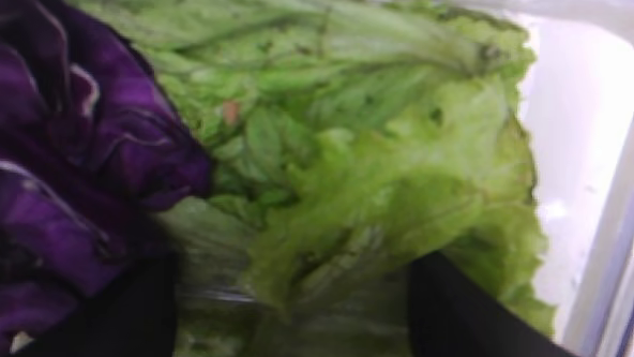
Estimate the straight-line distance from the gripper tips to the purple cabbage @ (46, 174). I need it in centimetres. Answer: 5.8 centimetres, roughly.
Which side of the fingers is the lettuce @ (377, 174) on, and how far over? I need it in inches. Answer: 0.6 inches to the right to line up with the lettuce @ (377, 174).
